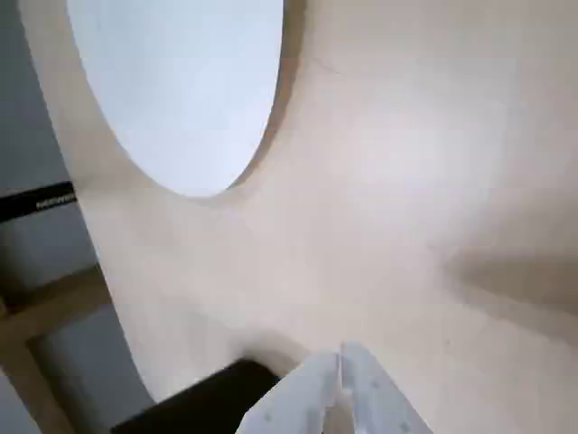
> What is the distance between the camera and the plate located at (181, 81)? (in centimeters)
15.4 cm
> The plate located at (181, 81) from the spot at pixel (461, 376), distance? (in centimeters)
17.7 cm
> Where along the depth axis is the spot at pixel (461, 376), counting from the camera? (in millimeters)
121 mm
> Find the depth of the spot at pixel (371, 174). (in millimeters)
114 mm
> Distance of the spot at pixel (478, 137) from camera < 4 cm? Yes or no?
no
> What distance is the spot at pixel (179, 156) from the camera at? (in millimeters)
172 mm
